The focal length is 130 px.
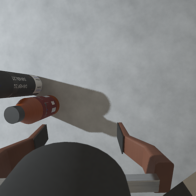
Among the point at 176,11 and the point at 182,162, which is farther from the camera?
the point at 182,162

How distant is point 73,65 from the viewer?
31.7cm

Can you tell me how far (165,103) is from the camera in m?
0.29

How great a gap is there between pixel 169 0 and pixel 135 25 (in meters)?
0.08

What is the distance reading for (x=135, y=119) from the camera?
30.4cm

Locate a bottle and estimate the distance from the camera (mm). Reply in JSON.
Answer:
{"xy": [31, 109], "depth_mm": 237}

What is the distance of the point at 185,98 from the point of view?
28.3 cm

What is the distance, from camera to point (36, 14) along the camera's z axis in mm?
322

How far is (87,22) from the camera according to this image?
30.3 centimetres

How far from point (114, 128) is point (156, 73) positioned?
0.537 feet

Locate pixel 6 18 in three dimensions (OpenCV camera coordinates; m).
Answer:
(-0.244, -0.211, 0.336)

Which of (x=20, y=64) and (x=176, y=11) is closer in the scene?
(x=176, y=11)

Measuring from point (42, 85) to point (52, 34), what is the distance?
0.433 ft

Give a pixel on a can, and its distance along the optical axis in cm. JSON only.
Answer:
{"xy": [19, 84], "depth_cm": 25.3}

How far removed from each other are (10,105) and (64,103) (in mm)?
162

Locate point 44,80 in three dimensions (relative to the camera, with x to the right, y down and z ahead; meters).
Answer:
(-0.143, -0.046, 0.333)

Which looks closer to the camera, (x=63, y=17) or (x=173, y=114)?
(x=173, y=114)

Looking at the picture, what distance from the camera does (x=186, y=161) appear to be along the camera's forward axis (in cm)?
29.4

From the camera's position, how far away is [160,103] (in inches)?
11.50
